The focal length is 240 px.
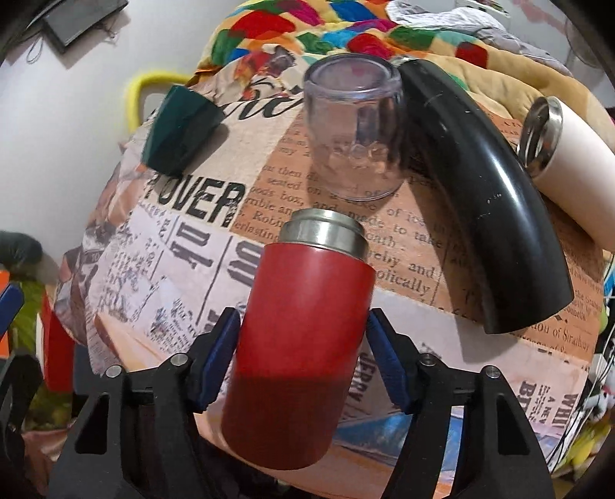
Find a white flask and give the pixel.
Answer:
[568, 153]

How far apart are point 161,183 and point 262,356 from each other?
237mm

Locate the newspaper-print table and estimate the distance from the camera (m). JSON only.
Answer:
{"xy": [184, 276], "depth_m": 0.179}

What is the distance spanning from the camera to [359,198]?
15.7cm

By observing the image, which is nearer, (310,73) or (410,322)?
(310,73)

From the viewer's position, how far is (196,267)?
0.585 ft

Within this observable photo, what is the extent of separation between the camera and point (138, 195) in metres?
0.365

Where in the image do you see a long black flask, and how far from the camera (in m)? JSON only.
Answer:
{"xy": [484, 214], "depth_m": 0.089}

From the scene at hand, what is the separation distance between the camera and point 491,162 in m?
0.084

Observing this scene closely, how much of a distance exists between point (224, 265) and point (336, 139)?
117 millimetres

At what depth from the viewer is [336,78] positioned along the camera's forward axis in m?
0.097

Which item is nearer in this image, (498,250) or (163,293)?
(498,250)

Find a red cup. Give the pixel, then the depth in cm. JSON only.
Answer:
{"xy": [299, 345], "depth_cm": 8.6}

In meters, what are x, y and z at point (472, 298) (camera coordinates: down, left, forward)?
(0.028, -0.109, 0.119)

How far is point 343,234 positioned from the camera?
10.1cm

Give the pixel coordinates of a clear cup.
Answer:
(354, 130)

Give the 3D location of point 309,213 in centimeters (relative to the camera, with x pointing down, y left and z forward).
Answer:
(-1.8, -0.4, 10.7)

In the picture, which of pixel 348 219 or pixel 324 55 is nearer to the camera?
pixel 348 219

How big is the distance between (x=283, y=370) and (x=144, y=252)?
0.198 meters

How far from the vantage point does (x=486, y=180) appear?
8.6 cm

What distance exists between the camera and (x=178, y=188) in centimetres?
21.8

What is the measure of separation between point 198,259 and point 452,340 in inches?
7.59
